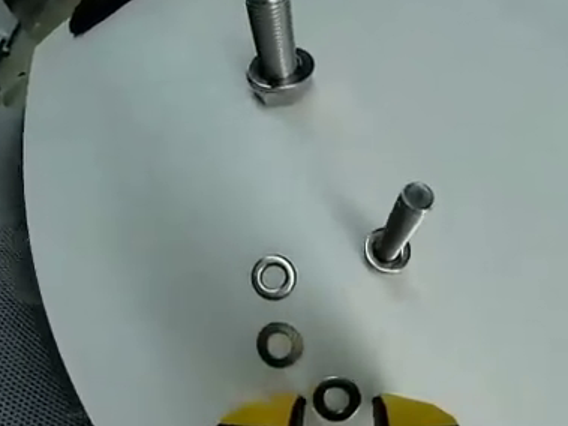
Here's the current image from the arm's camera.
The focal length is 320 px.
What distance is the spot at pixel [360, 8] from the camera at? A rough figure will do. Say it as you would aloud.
Twenty centimetres
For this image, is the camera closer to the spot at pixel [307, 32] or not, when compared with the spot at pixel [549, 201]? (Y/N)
N
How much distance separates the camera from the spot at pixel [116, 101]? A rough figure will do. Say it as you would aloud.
Twenty centimetres
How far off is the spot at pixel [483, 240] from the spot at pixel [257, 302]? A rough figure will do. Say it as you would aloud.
Eleven centimetres
